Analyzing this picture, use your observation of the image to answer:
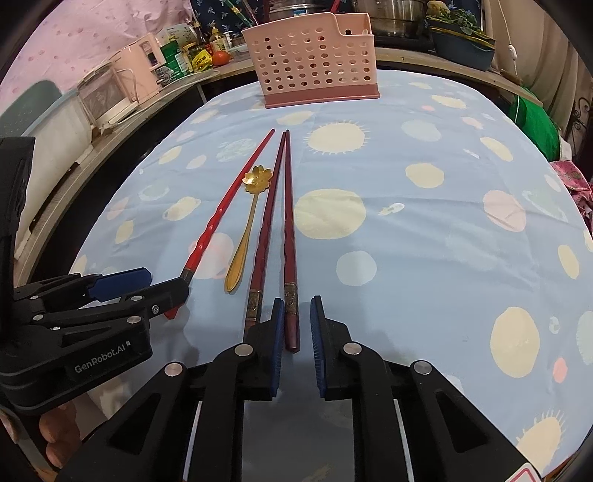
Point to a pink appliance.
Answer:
[136, 62]

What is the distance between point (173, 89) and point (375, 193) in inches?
25.03

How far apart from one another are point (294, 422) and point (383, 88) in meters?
0.439

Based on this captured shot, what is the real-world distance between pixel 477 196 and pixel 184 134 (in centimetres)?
44.7

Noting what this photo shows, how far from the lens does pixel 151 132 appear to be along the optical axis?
1.696 ft

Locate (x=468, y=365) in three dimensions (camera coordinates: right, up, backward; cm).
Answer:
(9.2, -6.2, -8.6)

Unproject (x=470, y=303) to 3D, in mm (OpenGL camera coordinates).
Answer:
(101, -32, -104)

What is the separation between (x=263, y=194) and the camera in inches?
7.58

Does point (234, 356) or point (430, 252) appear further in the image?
point (430, 252)

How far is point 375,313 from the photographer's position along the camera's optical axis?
0.386ft

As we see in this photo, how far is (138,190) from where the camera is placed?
26.6cm

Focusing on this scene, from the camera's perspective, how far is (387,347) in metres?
0.106

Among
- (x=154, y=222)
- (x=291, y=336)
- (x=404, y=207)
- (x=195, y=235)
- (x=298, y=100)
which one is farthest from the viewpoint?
(x=298, y=100)

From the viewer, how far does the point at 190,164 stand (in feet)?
0.857

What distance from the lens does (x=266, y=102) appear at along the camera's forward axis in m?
0.320

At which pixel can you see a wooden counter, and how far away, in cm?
[135, 115], 37.0 cm

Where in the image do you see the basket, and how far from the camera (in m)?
[315, 62], 0.246 m

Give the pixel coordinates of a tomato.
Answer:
(222, 57)

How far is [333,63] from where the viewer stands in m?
0.243

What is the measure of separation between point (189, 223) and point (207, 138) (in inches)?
7.21

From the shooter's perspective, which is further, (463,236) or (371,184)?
(371,184)
